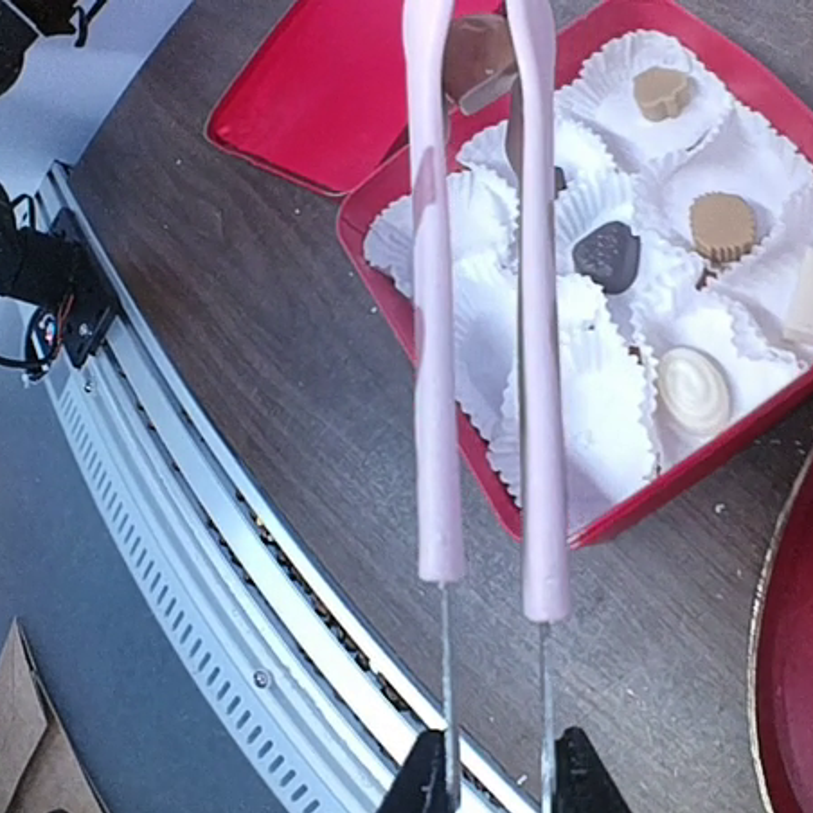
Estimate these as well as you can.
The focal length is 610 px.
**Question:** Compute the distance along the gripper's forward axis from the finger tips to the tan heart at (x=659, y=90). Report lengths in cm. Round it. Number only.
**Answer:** 23

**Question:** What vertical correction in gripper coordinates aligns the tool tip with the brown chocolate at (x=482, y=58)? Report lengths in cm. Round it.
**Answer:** up 11

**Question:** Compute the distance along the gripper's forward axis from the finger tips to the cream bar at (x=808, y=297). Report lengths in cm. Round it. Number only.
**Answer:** 15

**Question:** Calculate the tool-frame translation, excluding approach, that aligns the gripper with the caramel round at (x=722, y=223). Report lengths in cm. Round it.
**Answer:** right 9, then up 7

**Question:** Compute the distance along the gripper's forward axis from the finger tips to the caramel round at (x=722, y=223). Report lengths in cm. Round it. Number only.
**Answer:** 18

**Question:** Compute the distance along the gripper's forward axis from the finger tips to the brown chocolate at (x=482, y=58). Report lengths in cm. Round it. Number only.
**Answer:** 5

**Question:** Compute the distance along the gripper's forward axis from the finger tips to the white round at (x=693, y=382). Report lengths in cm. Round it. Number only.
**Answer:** 16

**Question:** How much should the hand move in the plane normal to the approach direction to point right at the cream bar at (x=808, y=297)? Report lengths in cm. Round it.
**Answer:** right 12, then up 5

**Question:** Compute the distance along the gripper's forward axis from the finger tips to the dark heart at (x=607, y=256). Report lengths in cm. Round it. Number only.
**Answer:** 19

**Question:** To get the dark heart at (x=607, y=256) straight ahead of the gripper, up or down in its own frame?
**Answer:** up

